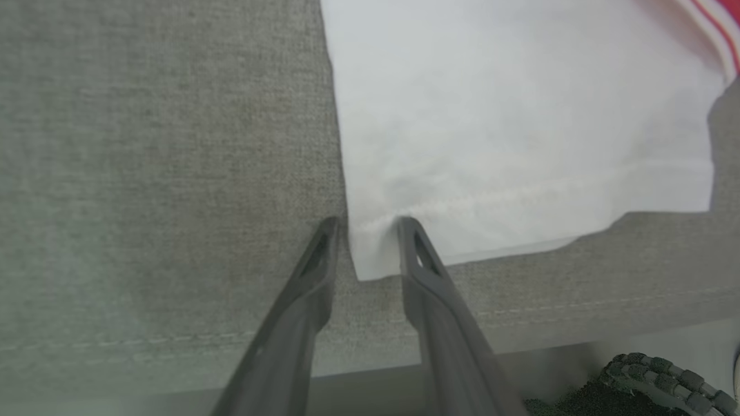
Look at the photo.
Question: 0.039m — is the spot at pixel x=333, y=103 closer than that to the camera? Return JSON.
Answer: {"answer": false}

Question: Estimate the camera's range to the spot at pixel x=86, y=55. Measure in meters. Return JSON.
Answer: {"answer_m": 0.07}

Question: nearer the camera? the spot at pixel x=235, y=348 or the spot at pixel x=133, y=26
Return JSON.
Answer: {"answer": "spot at pixel x=133, y=26"}

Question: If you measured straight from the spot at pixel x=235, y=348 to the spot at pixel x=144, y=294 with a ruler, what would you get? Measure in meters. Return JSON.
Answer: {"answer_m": 0.03}

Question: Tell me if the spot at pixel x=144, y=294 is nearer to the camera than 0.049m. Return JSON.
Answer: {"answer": false}

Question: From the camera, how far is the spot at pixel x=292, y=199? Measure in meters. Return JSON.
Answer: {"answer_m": 0.09}

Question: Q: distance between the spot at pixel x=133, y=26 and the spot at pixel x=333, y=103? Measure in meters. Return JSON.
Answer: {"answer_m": 0.05}

